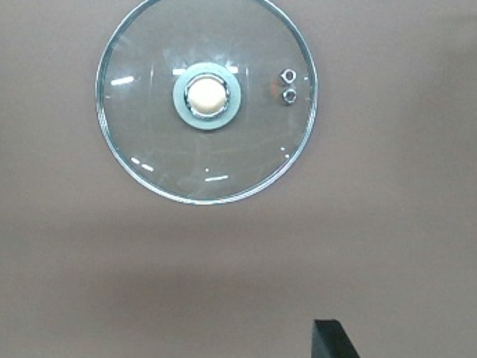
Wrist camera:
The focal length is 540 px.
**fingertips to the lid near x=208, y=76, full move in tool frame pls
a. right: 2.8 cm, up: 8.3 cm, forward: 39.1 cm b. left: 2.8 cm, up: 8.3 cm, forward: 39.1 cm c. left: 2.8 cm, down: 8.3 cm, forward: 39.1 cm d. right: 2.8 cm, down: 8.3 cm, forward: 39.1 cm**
a.

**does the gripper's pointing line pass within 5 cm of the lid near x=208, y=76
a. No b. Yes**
a.

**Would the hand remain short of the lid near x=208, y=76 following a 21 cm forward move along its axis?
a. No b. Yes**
b.

